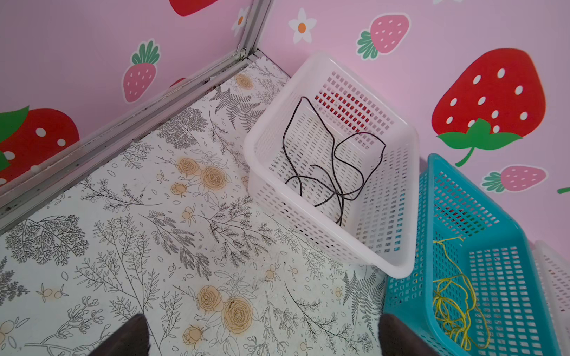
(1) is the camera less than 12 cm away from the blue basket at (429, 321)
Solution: No
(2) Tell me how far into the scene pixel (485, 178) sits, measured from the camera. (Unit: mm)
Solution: 581 mm
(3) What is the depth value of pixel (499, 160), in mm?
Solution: 550 mm
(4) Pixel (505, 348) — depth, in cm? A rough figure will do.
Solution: 41 cm
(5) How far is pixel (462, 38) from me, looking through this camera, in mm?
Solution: 466 mm
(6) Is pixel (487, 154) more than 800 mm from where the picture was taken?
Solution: No
